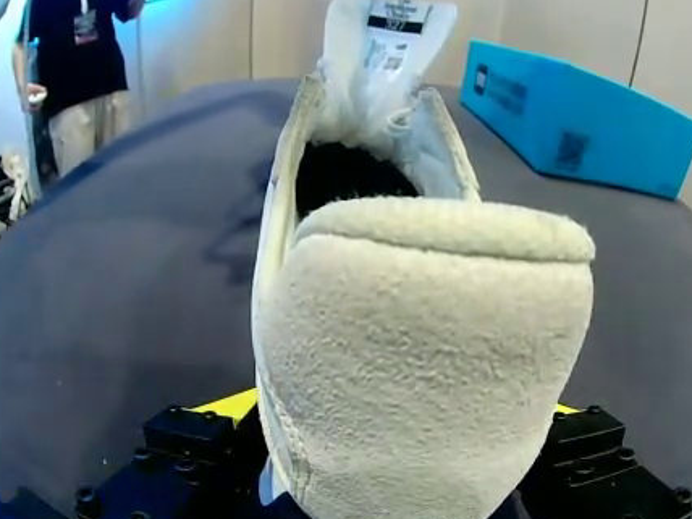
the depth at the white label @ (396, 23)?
154 mm
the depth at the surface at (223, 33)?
1523 mm
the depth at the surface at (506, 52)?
397 mm
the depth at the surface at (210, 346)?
162 mm
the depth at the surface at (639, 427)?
111 mm
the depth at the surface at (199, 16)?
1421 mm
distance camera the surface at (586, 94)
279 mm
